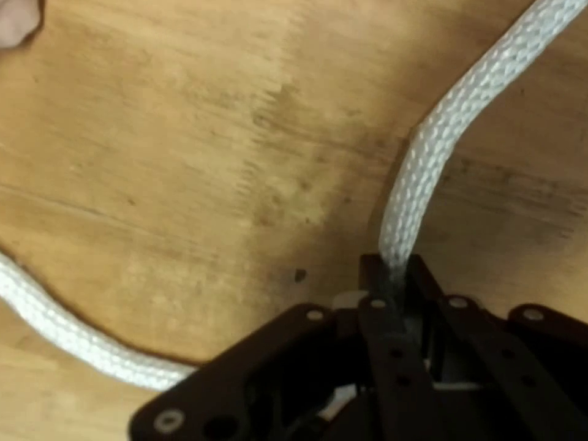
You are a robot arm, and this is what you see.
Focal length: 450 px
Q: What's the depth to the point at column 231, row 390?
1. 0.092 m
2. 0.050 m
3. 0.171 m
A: 1
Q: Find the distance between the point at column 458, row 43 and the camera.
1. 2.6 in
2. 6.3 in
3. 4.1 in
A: 2
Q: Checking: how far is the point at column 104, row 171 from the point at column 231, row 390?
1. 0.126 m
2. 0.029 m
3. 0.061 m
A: 1
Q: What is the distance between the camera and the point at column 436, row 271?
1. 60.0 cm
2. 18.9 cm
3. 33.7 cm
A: 2
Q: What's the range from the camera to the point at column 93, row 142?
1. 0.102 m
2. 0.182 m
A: 2
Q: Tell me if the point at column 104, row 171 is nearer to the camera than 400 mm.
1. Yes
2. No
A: 1
